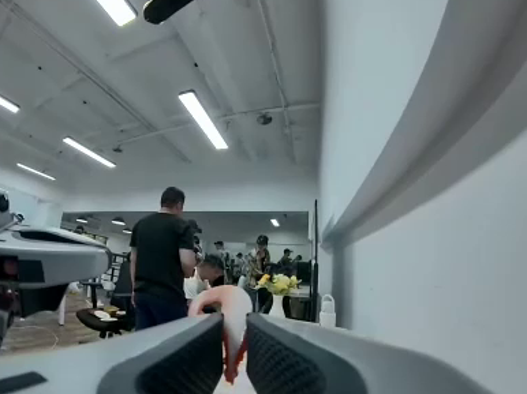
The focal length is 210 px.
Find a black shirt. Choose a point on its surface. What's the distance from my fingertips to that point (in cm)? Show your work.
Where the fingertips would meet: pixel (221, 312), depth ≈ 10.7 cm
Black shirt: pixel (163, 258), depth ≈ 132.8 cm
Ahead = object depth - fingertip depth = 132.8 - 10.7 = 122.1 cm
Right of the fingertips ≈ -47.2 cm
Down from the fingertips ≈ 23.4 cm
Distance = √(ahead² + right² + down²) = √(122.1² + (-47.2)² + 23.4²) = 133.0 cm
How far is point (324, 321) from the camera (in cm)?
95.6
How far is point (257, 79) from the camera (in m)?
2.25
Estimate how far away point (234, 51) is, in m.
1.90
